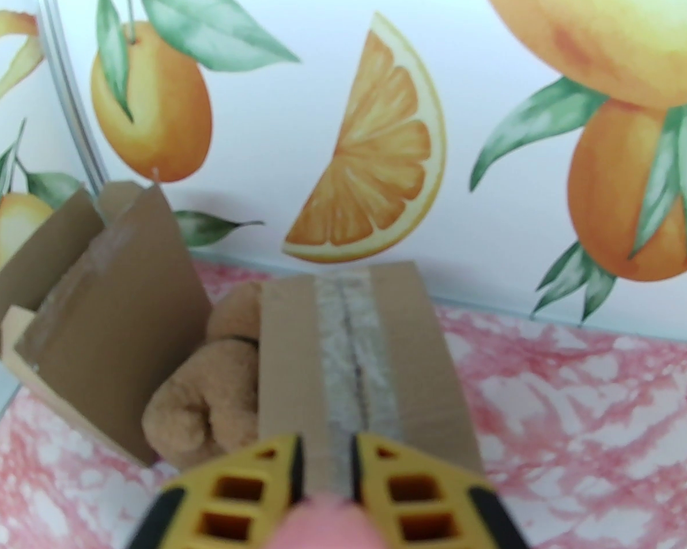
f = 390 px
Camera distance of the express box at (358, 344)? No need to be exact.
28cm.
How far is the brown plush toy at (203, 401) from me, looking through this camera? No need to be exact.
30cm.
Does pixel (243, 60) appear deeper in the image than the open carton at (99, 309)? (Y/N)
Y.
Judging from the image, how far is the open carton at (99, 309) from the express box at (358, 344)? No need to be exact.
23cm.
